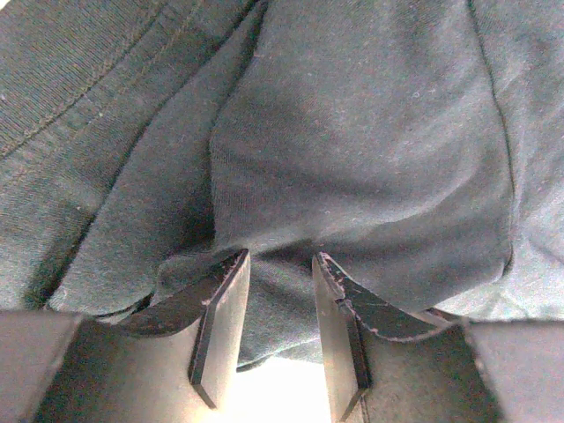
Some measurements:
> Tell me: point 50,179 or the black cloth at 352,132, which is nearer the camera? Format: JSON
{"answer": "point 50,179"}
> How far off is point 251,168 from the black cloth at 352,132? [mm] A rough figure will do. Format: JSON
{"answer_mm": 39}
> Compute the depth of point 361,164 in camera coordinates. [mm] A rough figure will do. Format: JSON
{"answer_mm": 134}
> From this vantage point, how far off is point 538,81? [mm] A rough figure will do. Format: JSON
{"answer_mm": 144}
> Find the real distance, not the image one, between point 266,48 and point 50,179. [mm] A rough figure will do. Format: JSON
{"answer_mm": 73}
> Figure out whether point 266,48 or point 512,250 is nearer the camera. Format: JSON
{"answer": "point 266,48"}
